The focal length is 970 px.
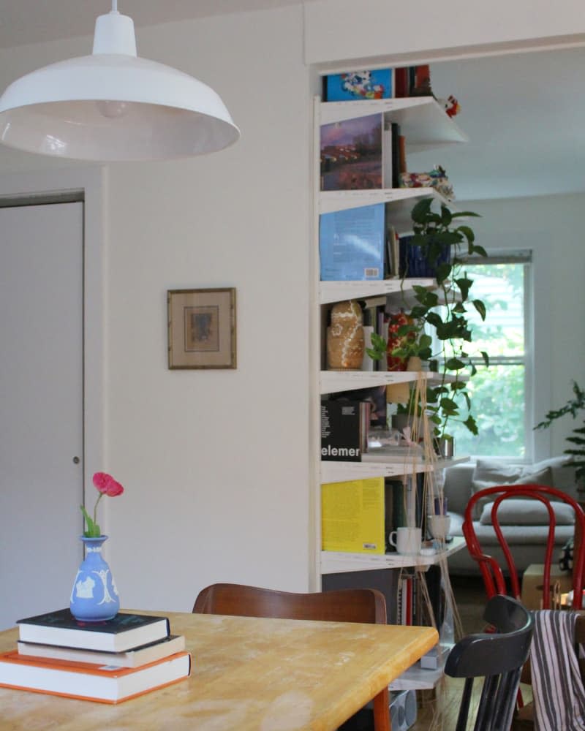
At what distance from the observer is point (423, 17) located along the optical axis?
12.0 feet

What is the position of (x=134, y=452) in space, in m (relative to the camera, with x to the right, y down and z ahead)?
(-0.66, 0.37, 4.07)

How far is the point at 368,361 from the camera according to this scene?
3.89 meters

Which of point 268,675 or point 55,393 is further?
point 55,393

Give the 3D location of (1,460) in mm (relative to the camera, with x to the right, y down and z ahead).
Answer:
(-1313, 431, 4363)

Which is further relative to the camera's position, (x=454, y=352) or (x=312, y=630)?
(x=454, y=352)

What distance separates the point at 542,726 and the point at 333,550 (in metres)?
1.32

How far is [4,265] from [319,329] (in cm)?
156

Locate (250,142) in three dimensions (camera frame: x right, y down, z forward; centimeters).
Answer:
(-17, -91, 395)

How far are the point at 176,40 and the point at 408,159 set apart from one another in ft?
9.46

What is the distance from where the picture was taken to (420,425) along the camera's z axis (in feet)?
12.4

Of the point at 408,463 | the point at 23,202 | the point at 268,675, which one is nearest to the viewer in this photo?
the point at 268,675

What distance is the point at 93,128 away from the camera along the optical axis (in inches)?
77.1

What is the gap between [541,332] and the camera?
7742 mm

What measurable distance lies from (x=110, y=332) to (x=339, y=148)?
1.24m

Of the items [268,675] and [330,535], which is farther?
[330,535]

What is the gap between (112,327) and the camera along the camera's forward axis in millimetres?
4141

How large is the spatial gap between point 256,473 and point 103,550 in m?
0.80

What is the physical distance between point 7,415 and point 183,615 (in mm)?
2413

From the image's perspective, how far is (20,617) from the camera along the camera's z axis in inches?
168

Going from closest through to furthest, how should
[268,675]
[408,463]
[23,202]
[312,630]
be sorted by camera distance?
[268,675] → [312,630] → [408,463] → [23,202]

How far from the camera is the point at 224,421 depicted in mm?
3945

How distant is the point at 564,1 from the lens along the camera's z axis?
3516mm
